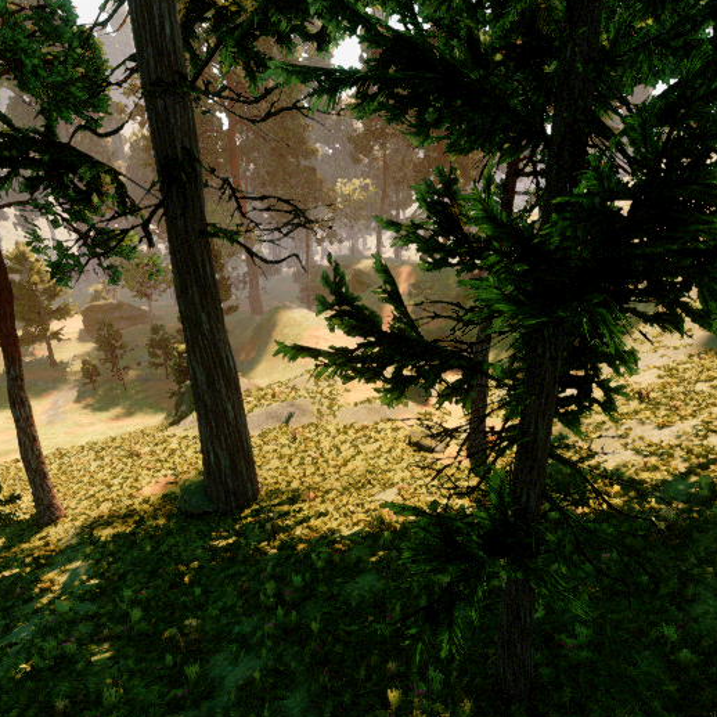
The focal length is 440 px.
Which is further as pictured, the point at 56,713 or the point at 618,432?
the point at 618,432

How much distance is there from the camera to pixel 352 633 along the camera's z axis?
7.67 meters

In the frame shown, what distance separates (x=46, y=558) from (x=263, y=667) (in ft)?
46.6

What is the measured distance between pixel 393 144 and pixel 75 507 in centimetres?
7651

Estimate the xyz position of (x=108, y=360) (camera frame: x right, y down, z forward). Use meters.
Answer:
(-27.00, 0.39, 50.43)

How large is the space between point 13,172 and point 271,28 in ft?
34.0

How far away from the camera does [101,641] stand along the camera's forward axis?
9538mm

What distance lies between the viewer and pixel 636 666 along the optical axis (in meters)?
5.56

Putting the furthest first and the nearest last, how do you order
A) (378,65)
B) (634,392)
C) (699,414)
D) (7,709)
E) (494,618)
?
(634,392), (699,414), (7,709), (494,618), (378,65)

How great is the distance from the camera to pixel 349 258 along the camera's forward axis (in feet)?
240

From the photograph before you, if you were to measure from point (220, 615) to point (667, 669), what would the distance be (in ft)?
28.7

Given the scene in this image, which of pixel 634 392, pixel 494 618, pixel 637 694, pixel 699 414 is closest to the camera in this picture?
pixel 637 694

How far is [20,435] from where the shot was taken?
64.0 ft

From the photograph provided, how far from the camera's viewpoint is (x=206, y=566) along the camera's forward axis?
12.8m

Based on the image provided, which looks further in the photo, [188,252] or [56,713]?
[188,252]

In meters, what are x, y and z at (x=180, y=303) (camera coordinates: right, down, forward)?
(-5.97, -1.81, 15.64)

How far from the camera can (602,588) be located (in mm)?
7003

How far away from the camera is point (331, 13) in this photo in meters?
4.07

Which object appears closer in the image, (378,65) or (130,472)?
(378,65)

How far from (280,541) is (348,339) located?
1373 inches

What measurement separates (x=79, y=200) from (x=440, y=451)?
17.4m

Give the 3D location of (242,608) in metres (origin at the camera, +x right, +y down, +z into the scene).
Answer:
(-2.62, 5.77, 10.13)

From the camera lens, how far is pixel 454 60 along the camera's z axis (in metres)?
3.35
